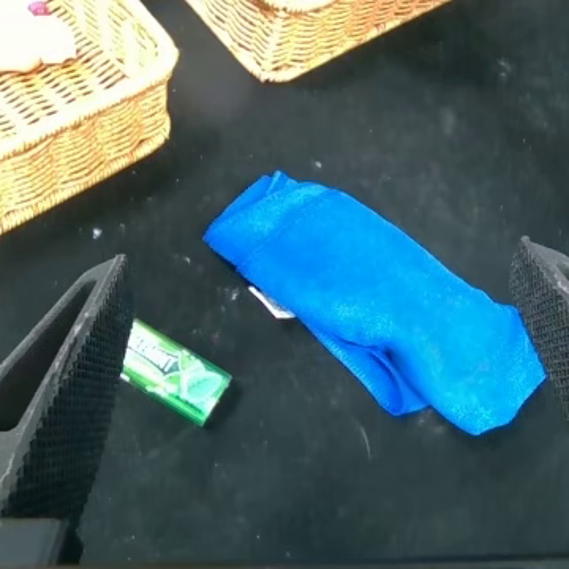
Operator: From end to end, how long is the blue cloth?
Robot: 198 mm
Operator: I'm about to grab the blue cloth. How wide is it?
Robot: 82 mm
Operator: Depth to the blue cloth, please.
Robot: 268 mm
